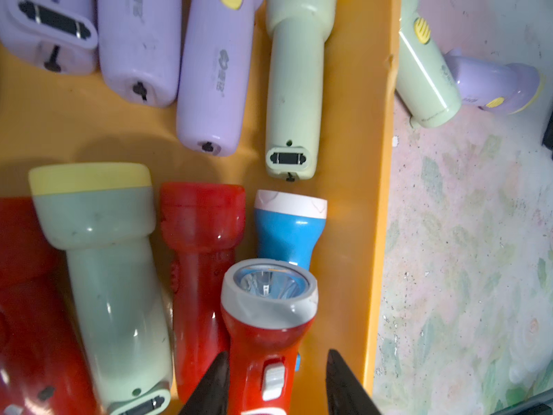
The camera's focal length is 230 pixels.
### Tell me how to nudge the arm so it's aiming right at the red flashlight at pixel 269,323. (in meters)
0.003 left and 0.011 up

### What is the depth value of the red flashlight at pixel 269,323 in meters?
0.094

